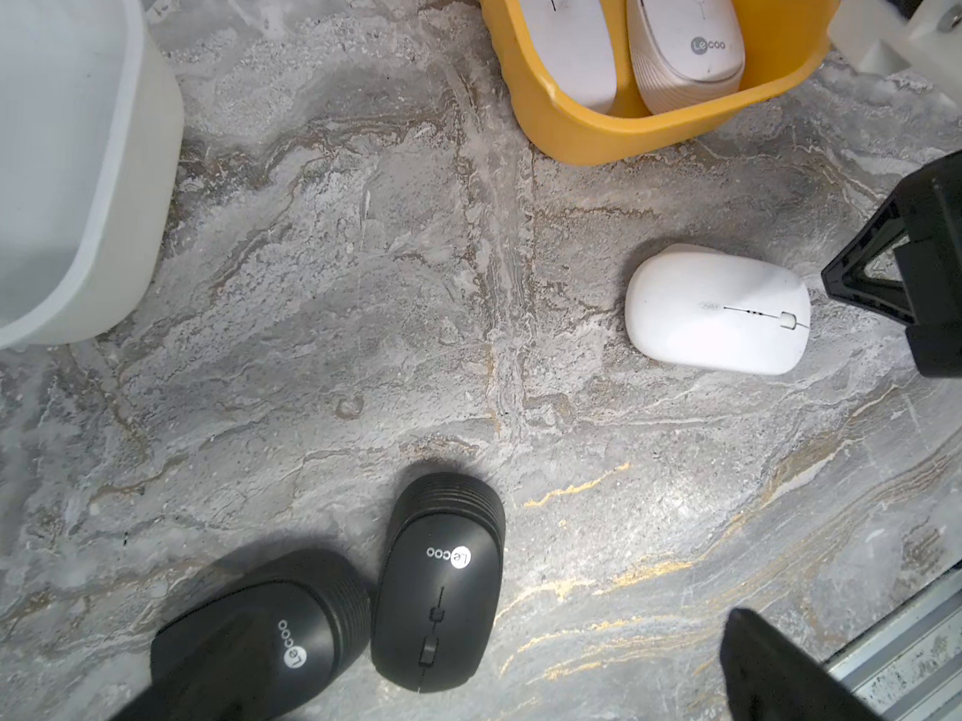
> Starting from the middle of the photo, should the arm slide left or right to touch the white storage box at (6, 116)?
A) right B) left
B
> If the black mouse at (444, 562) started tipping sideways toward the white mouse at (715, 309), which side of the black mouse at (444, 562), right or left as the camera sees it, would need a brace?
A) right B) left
A
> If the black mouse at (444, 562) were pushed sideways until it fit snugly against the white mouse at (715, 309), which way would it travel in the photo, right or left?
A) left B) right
B
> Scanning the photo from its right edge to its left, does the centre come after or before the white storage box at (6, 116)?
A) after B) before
B
